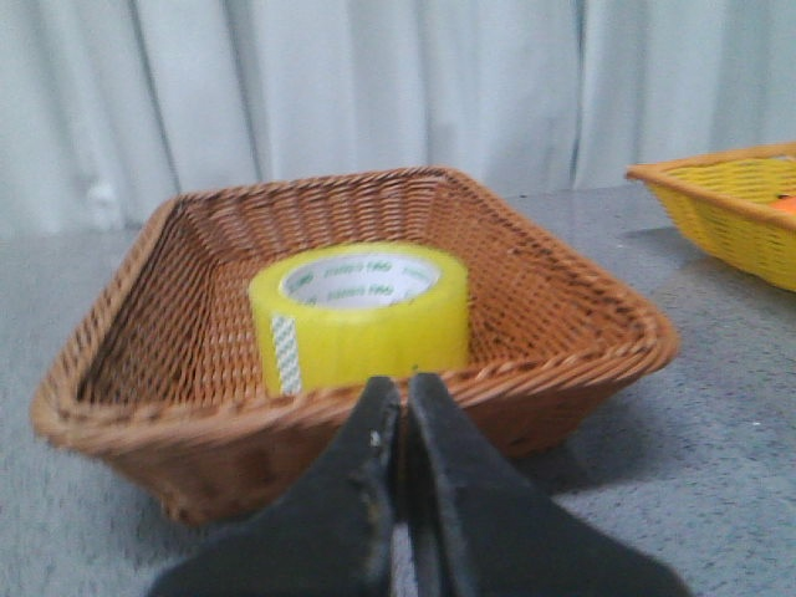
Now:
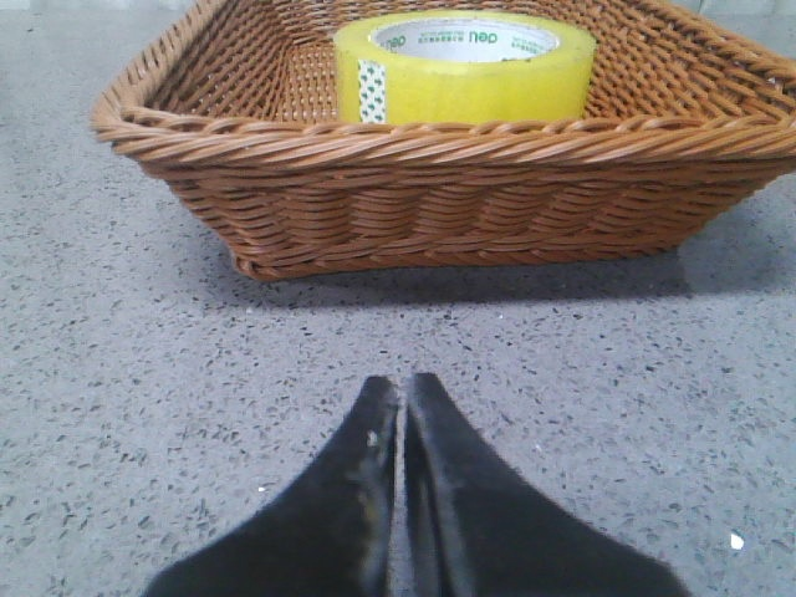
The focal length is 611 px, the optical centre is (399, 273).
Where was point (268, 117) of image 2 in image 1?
[194, 352]
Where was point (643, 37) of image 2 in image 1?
[511, 251]
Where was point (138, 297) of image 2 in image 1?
[71, 559]
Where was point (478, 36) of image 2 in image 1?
[374, 266]
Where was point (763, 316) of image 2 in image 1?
[637, 506]
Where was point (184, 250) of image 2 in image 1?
[116, 499]
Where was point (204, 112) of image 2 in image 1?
[134, 368]
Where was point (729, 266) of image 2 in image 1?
[605, 456]
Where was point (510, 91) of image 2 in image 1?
[400, 329]
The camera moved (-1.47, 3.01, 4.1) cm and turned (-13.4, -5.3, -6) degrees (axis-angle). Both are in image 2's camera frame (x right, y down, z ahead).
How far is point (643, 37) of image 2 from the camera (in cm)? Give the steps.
In image 1: (511, 251)
Lens distortion: small
With the camera's turn undone = (511, 251) rotated by (13.4, 5.3, 6) degrees = (585, 118)
Parallax in y = 118 - 37 = 81 px
Pixels from centre = 118 - 273 = -155 px
Depth = (focal length * move down - pixels from centre * move ahead) / parallax = (611 * 3.01 - (-155) * 4.1) / 81 = (1839.11 - (-635.5)) / 81 = 2474.61 / 81 = 30.6 cm
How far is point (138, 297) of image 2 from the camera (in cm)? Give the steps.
In image 1: (71, 559)
Lens distortion: small
With the camera's turn undone = (71, 559) rotated by (13.4, 5.3, 6) degrees = (142, 363)
Parallax in y = 363 - 297 = 66 px
Pixels from centre = 363 - 273 = 90 px
Depth = (focal length * move down - pixels from centre * move ahead) / parallax = (611 * 3.01 - 90 * 4.1) / 66 = (1839.11 - 369) / 66 = 1470.11 / 66 = 22.3 cm
